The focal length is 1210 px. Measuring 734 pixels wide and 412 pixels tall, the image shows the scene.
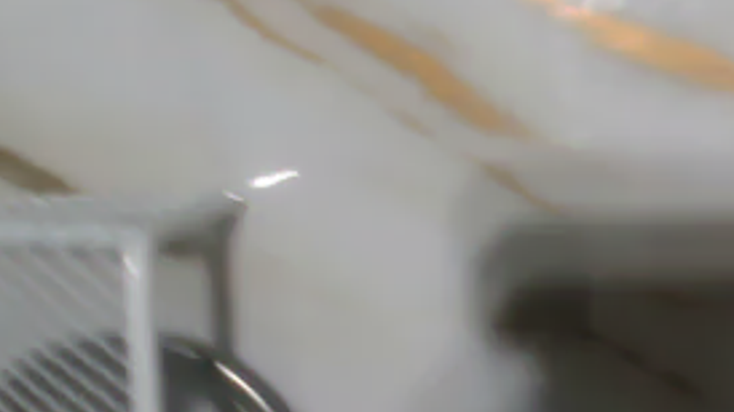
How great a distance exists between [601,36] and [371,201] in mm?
57

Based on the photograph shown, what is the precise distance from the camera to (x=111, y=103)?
0.257 meters

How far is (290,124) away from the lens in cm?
25.2

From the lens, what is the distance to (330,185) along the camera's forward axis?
25.3 cm

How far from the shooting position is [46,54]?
0.258m

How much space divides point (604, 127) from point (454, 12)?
38mm

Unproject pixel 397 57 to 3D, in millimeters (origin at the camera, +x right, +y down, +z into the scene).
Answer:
(6, -30, 247)

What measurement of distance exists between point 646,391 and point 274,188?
89 mm

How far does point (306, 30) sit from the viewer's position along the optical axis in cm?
24.9

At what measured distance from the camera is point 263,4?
0.249m

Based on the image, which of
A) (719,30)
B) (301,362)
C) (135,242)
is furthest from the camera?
(301,362)

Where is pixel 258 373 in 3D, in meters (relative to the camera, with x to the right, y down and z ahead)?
(-0.024, 0.036, 0.261)

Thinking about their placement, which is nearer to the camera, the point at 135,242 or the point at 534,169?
the point at 135,242

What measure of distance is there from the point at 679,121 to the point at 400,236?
0.061 meters

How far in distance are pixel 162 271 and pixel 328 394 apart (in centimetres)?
4.4

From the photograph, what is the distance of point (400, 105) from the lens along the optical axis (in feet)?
0.815

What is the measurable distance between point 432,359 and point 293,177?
48 millimetres

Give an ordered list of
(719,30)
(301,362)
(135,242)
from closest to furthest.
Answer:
1. (135,242)
2. (719,30)
3. (301,362)

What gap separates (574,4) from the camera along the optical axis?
0.787ft

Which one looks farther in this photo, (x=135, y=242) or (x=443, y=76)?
(x=443, y=76)

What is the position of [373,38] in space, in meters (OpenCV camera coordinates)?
(0.001, -0.034, 0.247)

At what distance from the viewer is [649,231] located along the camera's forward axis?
0.244 meters
